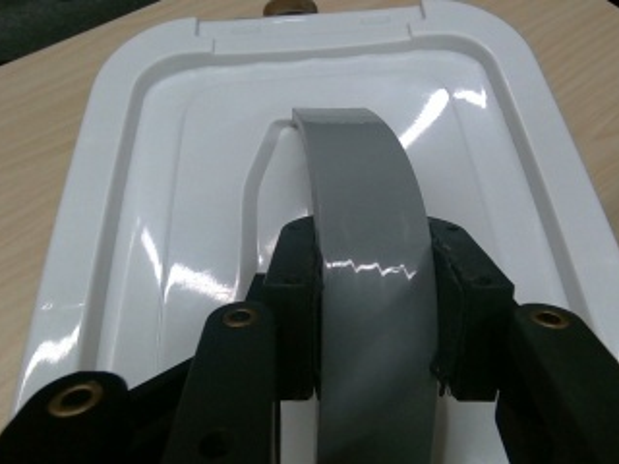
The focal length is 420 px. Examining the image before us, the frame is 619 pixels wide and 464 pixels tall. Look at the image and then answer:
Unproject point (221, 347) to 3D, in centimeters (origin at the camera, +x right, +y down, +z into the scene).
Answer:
(-1.3, 1.8, 6.5)

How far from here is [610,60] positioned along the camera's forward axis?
342 mm

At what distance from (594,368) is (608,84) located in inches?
14.56

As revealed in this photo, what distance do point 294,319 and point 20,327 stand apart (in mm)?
251

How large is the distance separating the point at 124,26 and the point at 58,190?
6.88 inches

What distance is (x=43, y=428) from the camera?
0.179 feet

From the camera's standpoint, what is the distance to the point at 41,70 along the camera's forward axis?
36.0 centimetres

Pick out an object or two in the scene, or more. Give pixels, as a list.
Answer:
- white lid (157,194)
- grey handle (364,261)

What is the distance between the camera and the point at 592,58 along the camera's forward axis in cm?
34.3

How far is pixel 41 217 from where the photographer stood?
0.963ft

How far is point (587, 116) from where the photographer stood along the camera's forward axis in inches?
12.39

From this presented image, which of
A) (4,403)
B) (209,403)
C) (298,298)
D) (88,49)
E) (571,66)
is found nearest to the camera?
(209,403)

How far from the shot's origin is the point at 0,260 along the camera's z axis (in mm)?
279

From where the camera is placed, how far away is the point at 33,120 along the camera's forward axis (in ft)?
1.10

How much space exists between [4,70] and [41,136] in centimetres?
8.8

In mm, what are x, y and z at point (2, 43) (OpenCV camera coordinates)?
(-929, -574, 1317)

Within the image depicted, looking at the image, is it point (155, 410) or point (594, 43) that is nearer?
point (155, 410)

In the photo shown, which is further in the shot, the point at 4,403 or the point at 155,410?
the point at 4,403
